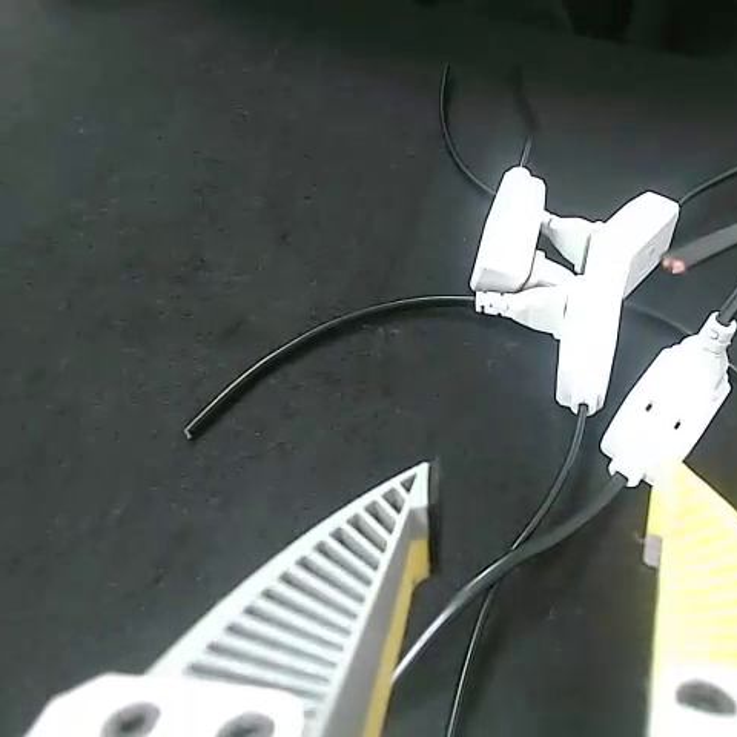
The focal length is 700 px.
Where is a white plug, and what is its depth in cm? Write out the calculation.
Position in the image: (667, 410)
Edges: (625, 475), (724, 325)
Apparent size = √((724 − 625)² + (475 − 325)²) = 180 px
Real size ≈ 6.2 cm
Distance from the camera = focal length × real size ÷ apparent size = 700 × 6.2 ÷ 180 = 24.1 cm
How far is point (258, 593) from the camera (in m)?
0.091
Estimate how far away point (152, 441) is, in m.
0.248
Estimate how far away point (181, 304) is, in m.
0.281
